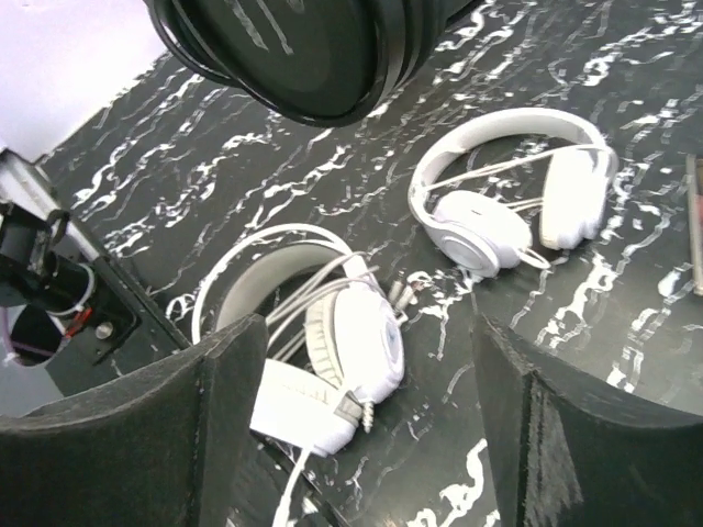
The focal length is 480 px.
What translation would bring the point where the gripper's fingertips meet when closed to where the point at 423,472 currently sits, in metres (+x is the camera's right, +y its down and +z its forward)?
(0.056, 0.159, 0.249)

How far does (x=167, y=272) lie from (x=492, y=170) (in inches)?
15.26

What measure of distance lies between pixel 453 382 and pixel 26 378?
0.484 meters

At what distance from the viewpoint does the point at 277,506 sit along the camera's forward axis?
0.423 m

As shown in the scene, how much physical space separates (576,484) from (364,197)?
48.0 cm

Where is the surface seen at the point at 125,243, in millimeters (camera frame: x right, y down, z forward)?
(-278, -25, 613)

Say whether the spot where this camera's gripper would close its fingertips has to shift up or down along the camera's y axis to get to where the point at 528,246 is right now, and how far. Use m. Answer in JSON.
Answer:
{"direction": "up", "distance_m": 0.034}

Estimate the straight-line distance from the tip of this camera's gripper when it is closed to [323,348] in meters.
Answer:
0.224

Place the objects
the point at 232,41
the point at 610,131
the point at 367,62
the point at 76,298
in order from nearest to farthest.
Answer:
the point at 367,62 → the point at 232,41 → the point at 610,131 → the point at 76,298

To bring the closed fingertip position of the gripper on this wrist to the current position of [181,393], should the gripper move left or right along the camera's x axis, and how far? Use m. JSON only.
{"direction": "left", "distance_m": 0.037}

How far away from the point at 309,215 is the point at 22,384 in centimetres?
37.9

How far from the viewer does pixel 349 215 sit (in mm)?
530

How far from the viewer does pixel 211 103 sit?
0.677m

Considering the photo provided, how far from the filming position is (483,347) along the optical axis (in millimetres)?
132

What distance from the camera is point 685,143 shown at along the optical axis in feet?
1.472

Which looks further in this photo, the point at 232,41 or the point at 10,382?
the point at 10,382

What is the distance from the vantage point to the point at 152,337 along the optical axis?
0.543 meters

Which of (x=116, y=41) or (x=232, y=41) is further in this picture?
(x=116, y=41)

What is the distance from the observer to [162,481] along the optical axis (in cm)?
8.4

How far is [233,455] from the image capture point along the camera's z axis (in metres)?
0.122

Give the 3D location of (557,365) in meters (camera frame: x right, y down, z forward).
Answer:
(0.044, 0.022, 0.097)

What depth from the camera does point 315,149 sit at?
1.922 feet

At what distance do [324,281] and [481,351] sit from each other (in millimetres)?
358

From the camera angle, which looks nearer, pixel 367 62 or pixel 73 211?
pixel 367 62

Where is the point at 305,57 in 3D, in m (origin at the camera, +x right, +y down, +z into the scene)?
(-0.011, -0.050, 0.117)

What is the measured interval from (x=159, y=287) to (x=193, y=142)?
0.209 metres

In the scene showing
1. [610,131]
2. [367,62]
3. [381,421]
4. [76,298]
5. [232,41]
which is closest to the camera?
[367,62]
